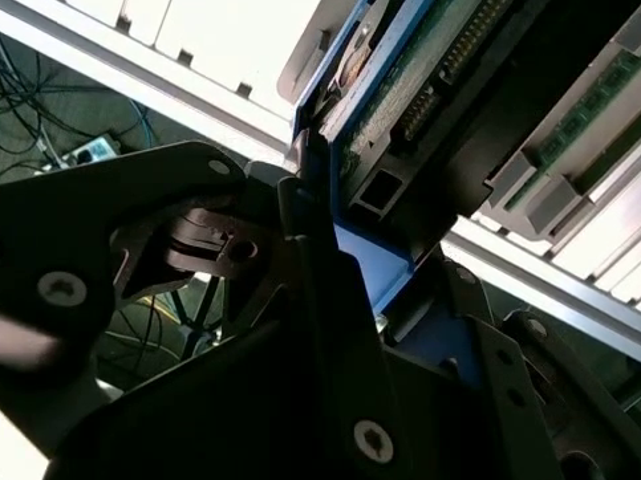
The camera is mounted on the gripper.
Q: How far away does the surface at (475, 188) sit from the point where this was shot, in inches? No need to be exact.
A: roughly 5 in
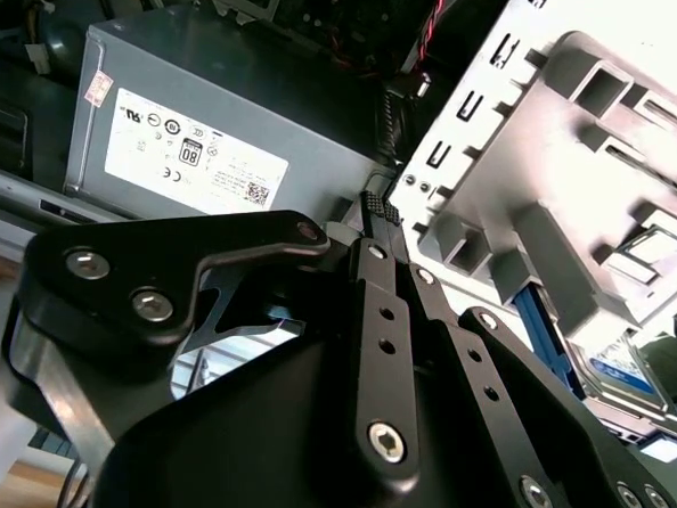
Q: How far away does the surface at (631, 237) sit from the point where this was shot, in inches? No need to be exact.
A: roughly 15 in
